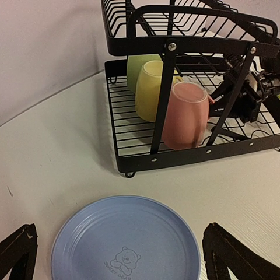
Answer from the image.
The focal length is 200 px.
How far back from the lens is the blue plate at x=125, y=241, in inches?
10 in

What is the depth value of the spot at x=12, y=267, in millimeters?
62 mm

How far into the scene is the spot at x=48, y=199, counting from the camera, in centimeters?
32 cm

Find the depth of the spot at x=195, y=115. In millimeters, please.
300 mm

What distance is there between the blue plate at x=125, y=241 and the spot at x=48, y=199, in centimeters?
16 cm

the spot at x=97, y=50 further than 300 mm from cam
yes

